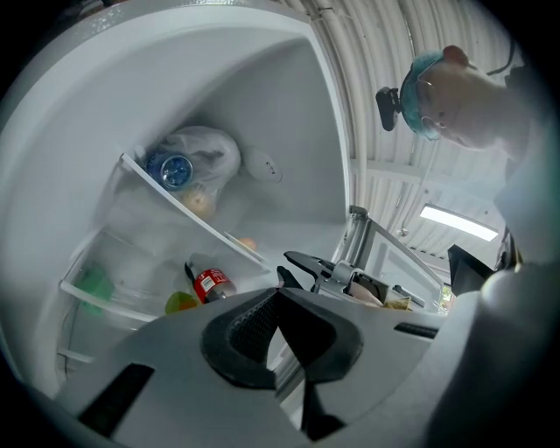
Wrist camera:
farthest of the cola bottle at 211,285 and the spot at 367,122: The spot at 367,122
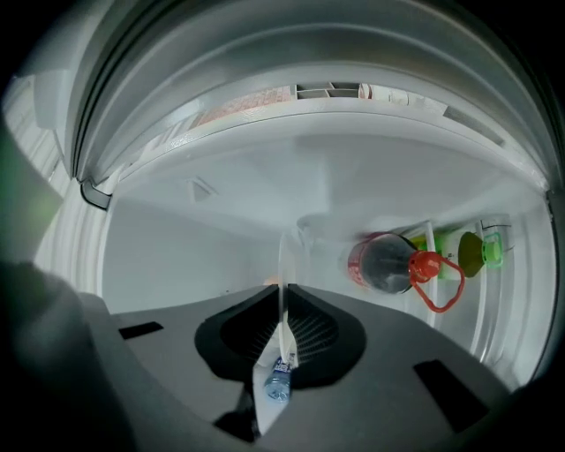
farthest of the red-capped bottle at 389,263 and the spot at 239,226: The spot at 239,226
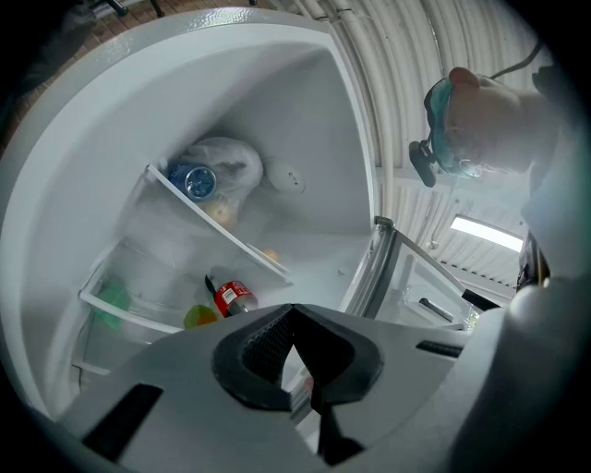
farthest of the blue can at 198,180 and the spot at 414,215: The spot at 414,215
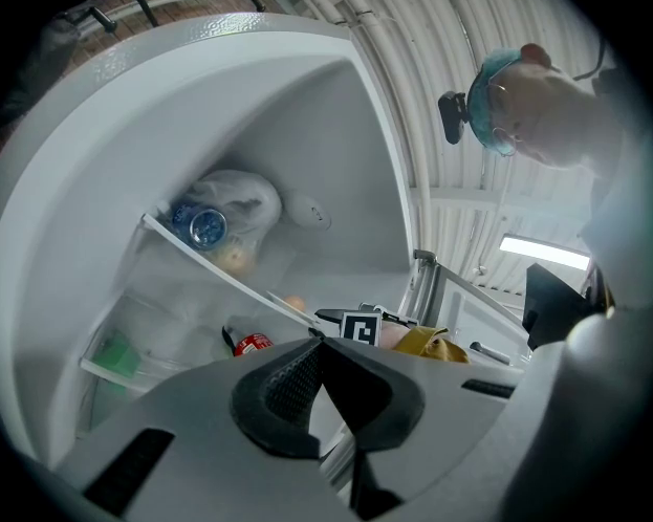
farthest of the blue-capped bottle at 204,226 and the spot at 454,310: The spot at 454,310
